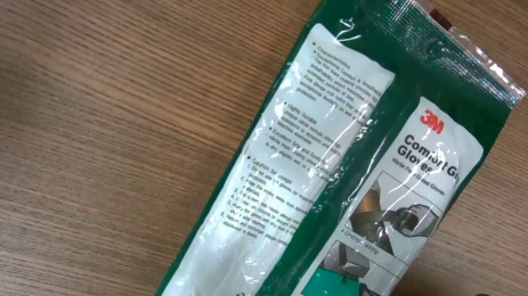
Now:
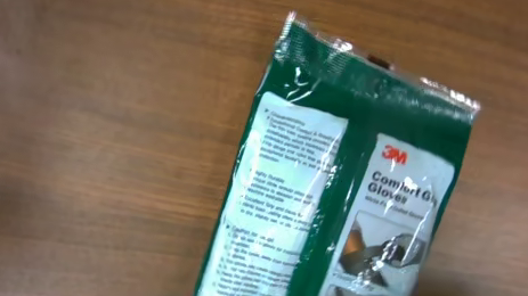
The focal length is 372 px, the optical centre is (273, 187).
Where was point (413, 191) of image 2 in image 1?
[440, 164]
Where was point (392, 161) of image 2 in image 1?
[428, 127]
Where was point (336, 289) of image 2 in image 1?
[341, 246]
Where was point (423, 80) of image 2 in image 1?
[478, 51]
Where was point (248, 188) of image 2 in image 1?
[278, 122]
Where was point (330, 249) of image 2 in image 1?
[344, 204]
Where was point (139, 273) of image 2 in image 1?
[144, 189]
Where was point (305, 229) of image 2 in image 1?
[325, 178]
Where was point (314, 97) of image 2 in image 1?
[364, 41]
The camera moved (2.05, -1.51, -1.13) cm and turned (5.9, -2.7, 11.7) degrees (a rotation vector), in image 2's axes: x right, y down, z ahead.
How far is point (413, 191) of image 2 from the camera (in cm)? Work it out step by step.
In image 1: (440, 164)
Lens distortion: small
Corrected for the turn = (440, 164) rotated by (-5.9, 2.7, -11.7) degrees = (456, 166)
Parallax in x = 456 - 413 = 43 px
Pixels from centre = 456 - 273 = 183 px
Depth = (focal length * move right - pixels from centre * move ahead) / parallax = (372 * 2.05 - 183 * (-1.13)) / 43 = (762.6 - (-206.79)) / 43 = 969.39 / 43 = 22.5 cm
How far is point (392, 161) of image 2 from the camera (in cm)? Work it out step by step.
In image 1: (428, 127)
Lens distortion: small
Corrected for the turn = (428, 127) rotated by (-5.9, 2.7, -11.7) degrees = (435, 133)
Parallax in x = 435 - 392 = 43 px
Pixels from centre = 435 - 273 = 162 px
Depth = (focal length * move right - pixels from centre * move ahead) / parallax = (372 * 2.05 - 162 * (-1.13)) / 43 = (762.6 - (-183.06)) / 43 = 945.66 / 43 = 22.0 cm
